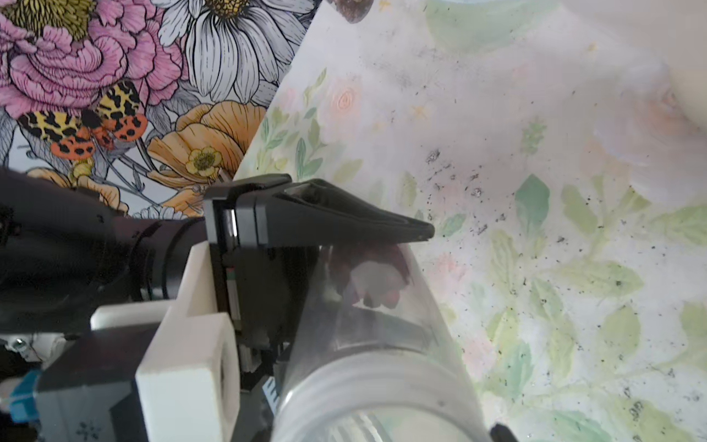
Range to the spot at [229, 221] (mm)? 172 millimetres
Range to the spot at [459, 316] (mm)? 349 millimetres
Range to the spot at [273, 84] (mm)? 678 millimetres
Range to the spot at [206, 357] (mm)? 104 millimetres
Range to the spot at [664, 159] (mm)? 264 millimetres
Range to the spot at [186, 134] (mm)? 650 millimetres
